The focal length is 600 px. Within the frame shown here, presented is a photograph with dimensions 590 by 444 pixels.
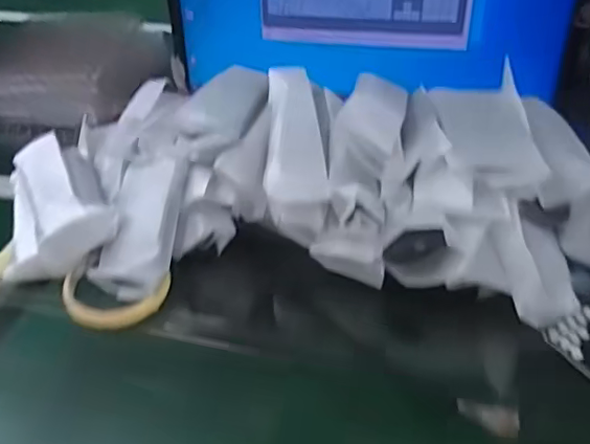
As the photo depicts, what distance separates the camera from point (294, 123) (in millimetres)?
514

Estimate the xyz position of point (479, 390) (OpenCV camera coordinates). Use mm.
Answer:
(156, 142, 510)

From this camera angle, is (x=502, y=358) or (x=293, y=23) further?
(x=293, y=23)

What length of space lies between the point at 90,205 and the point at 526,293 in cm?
35.2

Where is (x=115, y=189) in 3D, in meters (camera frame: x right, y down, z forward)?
(-0.165, -0.030, 0.555)

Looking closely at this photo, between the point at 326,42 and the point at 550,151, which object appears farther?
the point at 326,42

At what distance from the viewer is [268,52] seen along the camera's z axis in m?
0.79

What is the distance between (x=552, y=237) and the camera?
1.600ft

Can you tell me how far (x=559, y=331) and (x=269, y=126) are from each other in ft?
0.94

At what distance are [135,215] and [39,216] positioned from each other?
0.261 ft

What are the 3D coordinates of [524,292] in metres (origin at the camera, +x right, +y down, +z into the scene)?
(0.169, 0.052, 0.444)

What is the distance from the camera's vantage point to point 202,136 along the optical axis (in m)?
0.52

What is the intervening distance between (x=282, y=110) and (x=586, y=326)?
0.977ft

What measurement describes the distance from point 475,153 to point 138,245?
0.28m

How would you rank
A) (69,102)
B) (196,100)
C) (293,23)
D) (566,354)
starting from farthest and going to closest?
(69,102) > (293,23) > (196,100) > (566,354)

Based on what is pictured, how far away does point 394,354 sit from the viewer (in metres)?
0.55

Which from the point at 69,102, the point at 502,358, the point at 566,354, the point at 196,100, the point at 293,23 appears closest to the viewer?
the point at 566,354

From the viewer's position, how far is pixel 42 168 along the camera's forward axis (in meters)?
0.55

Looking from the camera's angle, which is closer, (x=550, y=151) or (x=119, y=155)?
(x=550, y=151)

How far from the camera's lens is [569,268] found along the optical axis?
494 millimetres

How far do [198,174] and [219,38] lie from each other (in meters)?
0.32

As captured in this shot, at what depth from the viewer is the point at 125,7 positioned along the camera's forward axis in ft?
5.47

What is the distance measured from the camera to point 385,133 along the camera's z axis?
463mm
